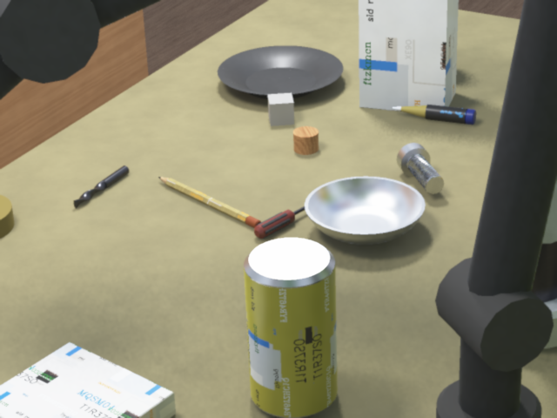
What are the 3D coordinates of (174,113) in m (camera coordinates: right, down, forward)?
(-0.114, -0.105, 1.502)

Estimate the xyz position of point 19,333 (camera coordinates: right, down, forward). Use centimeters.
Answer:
(-21.4, 10.3, 113.0)

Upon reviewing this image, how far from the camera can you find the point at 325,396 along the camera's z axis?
1.014 metres

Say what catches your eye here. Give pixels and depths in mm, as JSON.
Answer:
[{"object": "screwdriver", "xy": [276, 223], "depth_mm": 1257}]

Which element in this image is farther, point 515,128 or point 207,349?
point 207,349

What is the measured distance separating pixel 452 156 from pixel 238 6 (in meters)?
2.928

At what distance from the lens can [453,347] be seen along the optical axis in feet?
3.583

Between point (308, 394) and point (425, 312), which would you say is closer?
point (308, 394)

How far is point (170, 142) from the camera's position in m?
1.439

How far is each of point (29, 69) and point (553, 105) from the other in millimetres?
325

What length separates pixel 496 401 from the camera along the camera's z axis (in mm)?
943

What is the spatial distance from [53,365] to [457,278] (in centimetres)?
32.7

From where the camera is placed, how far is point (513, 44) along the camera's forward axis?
1.641 meters

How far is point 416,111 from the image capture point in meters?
1.462

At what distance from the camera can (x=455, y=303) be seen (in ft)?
3.037

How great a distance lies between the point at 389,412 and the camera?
1.021 m

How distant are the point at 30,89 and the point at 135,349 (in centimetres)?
81.5
